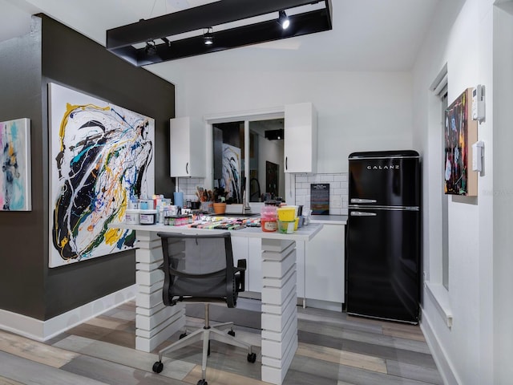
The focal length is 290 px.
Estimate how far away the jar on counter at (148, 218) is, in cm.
217.4
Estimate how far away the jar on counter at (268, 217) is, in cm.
184.4
